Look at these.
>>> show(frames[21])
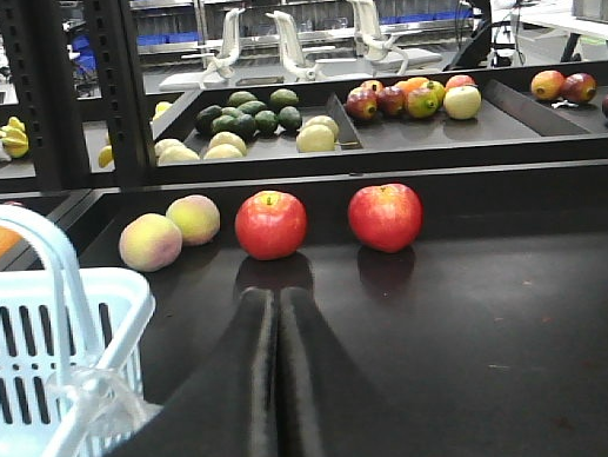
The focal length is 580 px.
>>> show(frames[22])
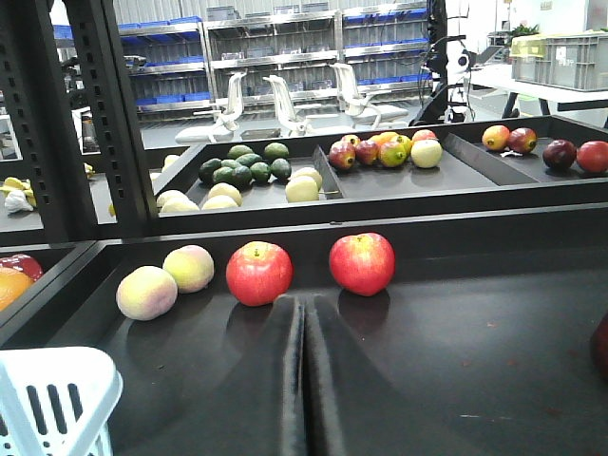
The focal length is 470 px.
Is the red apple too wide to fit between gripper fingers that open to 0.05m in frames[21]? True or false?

true

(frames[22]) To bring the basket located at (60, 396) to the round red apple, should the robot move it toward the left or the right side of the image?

right

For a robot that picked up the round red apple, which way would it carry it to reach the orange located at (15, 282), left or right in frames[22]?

left

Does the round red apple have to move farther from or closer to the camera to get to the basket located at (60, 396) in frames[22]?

closer

